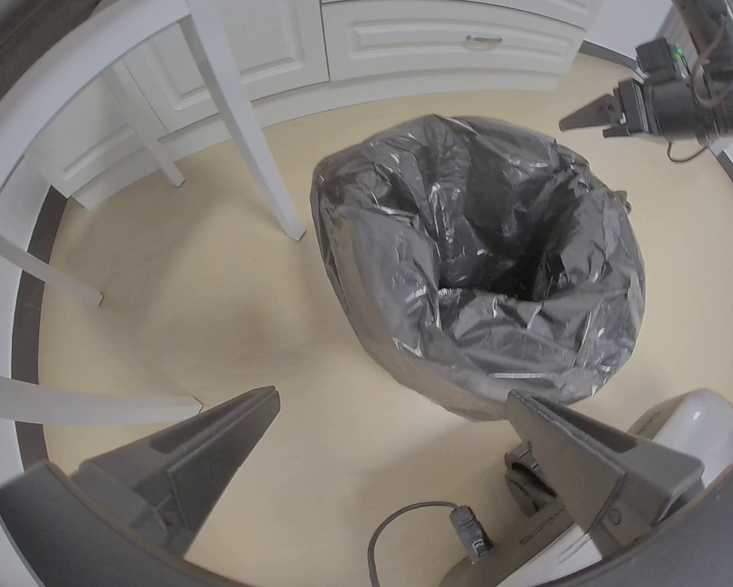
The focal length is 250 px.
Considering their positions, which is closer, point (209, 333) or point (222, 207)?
point (209, 333)

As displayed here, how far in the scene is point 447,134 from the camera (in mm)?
179

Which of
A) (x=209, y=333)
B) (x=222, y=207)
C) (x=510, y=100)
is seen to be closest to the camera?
(x=209, y=333)

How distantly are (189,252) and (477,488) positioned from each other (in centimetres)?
62.5

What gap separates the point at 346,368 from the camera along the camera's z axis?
35.5 centimetres

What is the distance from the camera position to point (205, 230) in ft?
1.456

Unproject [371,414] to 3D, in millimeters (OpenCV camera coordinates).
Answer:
(5, 168, 334)

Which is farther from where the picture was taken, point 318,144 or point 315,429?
point 318,144

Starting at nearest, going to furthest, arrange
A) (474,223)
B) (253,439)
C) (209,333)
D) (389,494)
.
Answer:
1. (253,439)
2. (474,223)
3. (389,494)
4. (209,333)

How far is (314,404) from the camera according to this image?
342 millimetres

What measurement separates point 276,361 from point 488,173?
35.9 centimetres

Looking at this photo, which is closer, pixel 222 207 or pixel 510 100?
pixel 222 207

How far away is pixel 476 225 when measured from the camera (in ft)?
0.726

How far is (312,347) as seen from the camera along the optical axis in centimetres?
36.7

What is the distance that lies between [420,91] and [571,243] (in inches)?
25.67

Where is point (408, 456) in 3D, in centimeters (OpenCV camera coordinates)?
(5.3, 22.5, 31.3)

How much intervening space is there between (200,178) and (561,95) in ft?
3.867

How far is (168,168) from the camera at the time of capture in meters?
0.440

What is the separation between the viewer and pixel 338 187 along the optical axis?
0.521ft

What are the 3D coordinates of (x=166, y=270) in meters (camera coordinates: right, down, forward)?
(-0.392, -0.037, 0.421)

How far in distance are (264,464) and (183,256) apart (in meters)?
0.391

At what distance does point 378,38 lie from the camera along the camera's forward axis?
38.1cm

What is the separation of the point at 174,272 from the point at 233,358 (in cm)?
21.9
